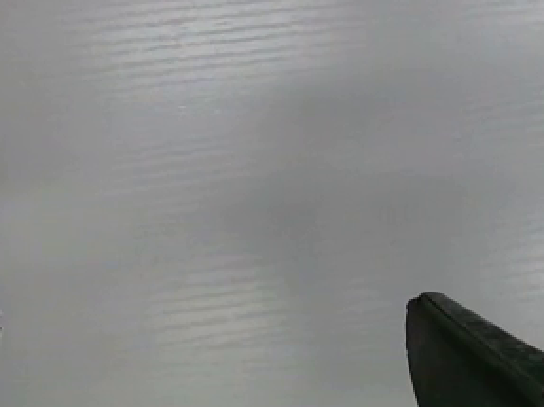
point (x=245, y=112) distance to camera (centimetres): 30.2
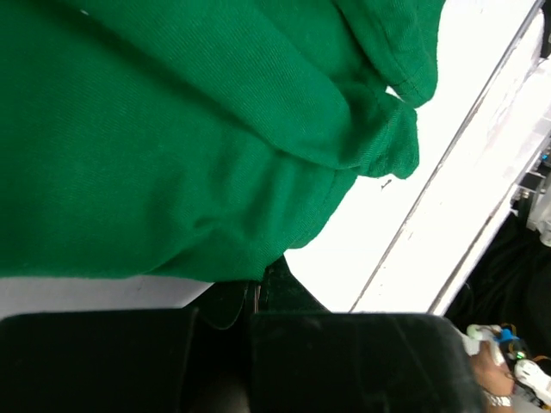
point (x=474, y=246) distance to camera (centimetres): 67.7
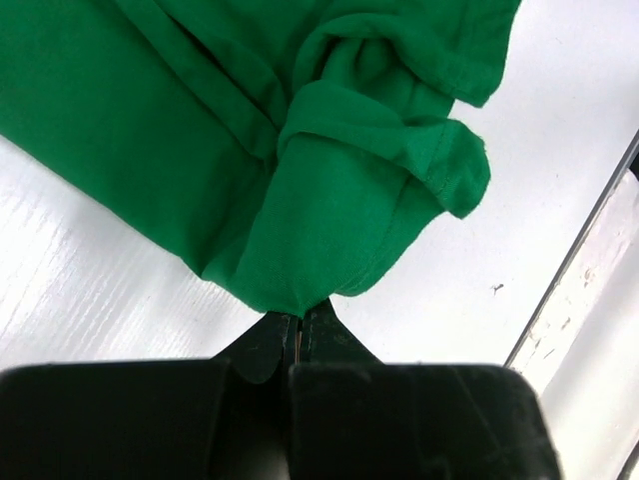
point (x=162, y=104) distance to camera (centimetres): 19.1
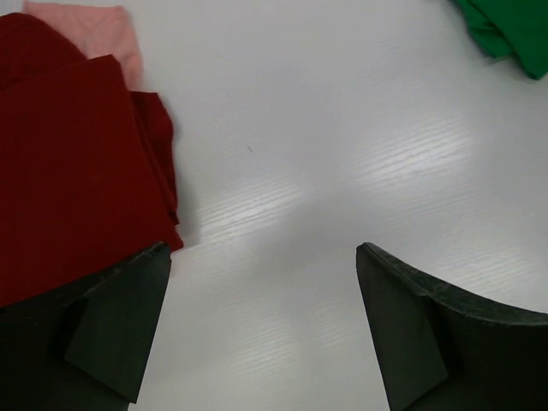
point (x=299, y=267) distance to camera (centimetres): 32.4
